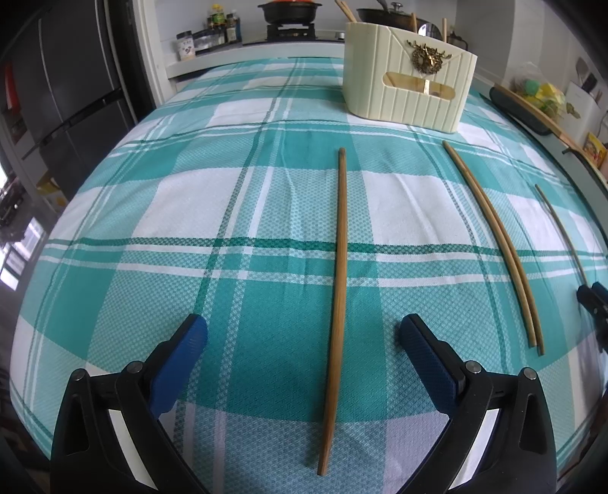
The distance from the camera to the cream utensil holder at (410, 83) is 7.7 in.
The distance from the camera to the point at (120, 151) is 9.2 in.
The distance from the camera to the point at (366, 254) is 5.2 in.
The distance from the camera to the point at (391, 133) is 8.6 in.
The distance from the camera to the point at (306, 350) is 4.0 in.
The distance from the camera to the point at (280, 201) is 6.2 in.
